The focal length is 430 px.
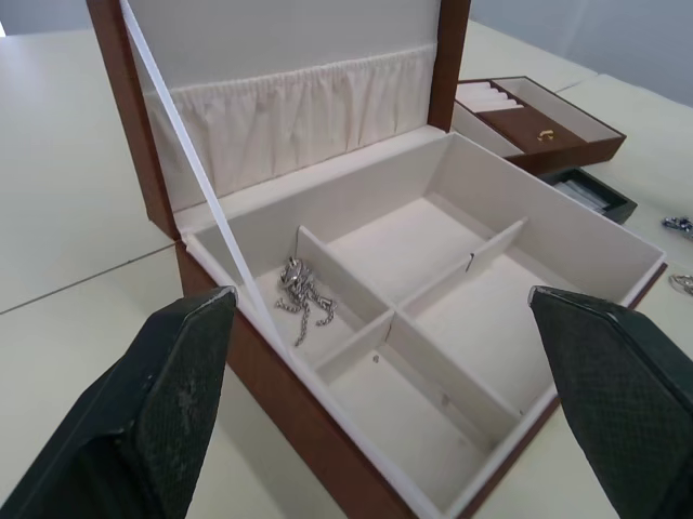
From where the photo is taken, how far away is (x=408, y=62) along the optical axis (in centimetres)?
28.9

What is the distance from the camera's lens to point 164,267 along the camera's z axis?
259 millimetres

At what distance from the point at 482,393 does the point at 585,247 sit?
0.136 m

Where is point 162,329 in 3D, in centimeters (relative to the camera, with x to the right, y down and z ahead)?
(-3.1, 1.2, 7.2)

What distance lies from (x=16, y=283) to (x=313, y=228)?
0.169m

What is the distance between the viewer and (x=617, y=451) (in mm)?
70

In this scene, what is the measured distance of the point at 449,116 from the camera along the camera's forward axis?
1.060 ft

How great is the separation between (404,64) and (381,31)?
28mm

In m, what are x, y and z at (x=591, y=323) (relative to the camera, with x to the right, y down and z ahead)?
(0.045, 0.012, 0.077)

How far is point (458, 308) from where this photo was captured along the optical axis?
0.259 meters

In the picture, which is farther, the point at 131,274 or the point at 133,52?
the point at 131,274

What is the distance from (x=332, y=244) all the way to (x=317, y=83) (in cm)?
9.9

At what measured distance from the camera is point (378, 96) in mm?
282

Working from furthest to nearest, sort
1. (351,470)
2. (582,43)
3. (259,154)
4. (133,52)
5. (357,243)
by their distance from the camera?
(582,43) > (357,243) > (259,154) > (133,52) > (351,470)

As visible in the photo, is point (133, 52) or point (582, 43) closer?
point (133, 52)

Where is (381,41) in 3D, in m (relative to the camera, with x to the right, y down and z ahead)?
(0.022, -0.137, 0.269)

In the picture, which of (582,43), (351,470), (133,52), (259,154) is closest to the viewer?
(351,470)

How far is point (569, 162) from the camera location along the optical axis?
0.418 metres

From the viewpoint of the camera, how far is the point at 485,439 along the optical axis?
0.662 feet

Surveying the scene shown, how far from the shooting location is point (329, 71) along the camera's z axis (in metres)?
0.248

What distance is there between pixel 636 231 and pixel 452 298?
214mm

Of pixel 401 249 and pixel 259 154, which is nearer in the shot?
pixel 259 154

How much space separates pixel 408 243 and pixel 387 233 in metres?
0.017
